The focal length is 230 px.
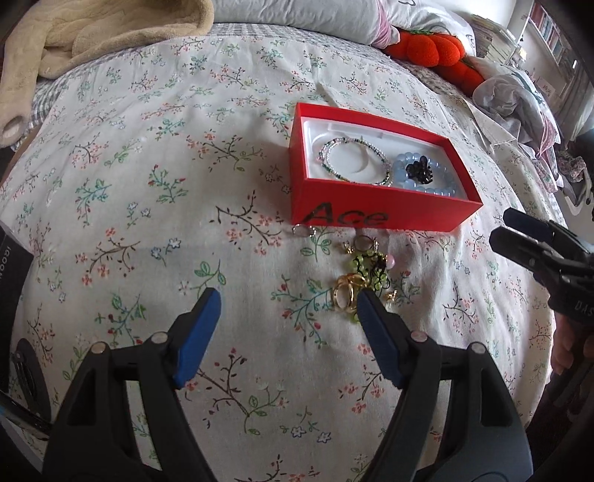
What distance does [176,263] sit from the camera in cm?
14.4

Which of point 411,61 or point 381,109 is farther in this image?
point 411,61

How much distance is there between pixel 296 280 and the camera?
0.524 feet

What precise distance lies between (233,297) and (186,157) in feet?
0.444

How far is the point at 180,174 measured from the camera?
0.182 metres

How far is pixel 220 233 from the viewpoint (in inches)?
6.29

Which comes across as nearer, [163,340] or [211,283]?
[163,340]

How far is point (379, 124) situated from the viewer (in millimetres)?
190

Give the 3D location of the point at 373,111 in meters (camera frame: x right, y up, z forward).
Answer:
(0.134, 0.189, 0.300)

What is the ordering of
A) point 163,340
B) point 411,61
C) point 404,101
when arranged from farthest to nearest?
point 411,61 → point 404,101 → point 163,340

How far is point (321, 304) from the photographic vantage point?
15.3cm

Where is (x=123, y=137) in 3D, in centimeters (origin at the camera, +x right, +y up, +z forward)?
(-18.2, 10.7, 19.0)

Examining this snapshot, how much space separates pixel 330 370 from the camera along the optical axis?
0.424ft

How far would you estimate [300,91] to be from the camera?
1.021ft

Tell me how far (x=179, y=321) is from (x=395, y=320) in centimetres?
8.9

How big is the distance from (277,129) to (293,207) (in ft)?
0.353

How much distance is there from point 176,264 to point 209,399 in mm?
92

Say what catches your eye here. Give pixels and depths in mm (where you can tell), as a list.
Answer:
- thin multicolour bead bracelet (353,165)
- floral bedspread (149,185): 170 mm
- gold rings (345,293)
- green charm (368,267): 176 mm
